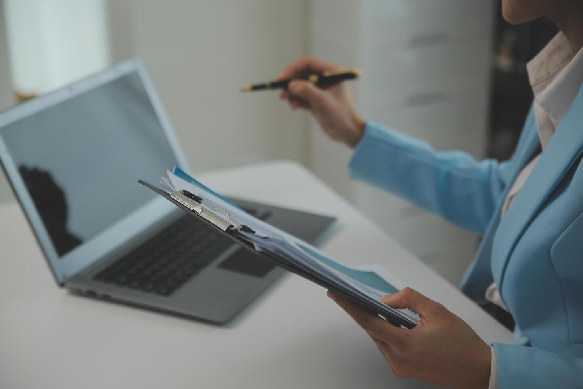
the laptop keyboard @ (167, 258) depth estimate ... 1.157 m
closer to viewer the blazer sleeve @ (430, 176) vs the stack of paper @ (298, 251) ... the stack of paper
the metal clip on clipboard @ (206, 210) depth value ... 0.856 m
